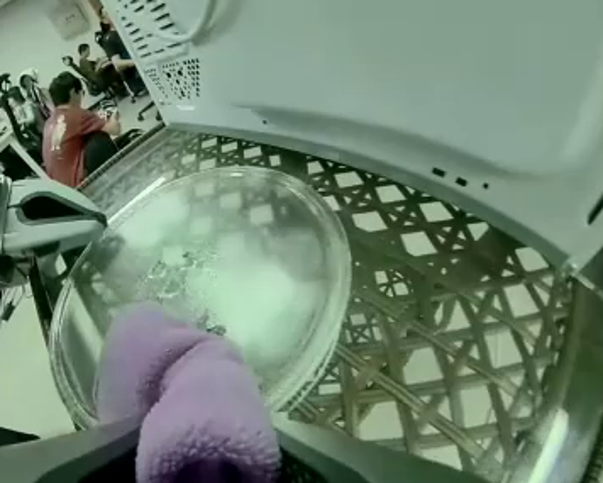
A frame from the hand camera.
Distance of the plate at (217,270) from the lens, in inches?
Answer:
Depth: 7.5 inches.
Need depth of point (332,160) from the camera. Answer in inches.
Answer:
8.9 inches.
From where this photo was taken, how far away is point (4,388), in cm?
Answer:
About 61.7 centimeters.
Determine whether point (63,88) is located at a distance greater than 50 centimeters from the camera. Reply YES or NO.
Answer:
YES
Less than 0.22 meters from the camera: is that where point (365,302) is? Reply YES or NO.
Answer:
YES
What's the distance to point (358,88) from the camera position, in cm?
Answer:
Approximately 13.7 centimeters.
